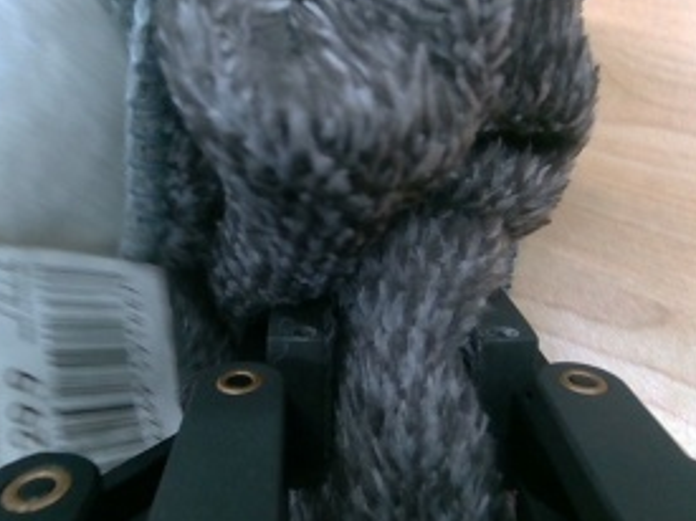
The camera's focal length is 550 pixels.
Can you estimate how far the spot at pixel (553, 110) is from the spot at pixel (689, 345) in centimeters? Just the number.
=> 8.1
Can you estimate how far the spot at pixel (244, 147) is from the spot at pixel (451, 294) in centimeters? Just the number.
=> 3.5
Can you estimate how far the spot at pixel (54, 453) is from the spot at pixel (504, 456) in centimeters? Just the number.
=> 5.6
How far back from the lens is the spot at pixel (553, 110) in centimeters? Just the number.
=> 7.9
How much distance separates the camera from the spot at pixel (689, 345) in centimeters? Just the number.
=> 12.8
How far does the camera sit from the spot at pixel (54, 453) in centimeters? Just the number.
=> 6.1
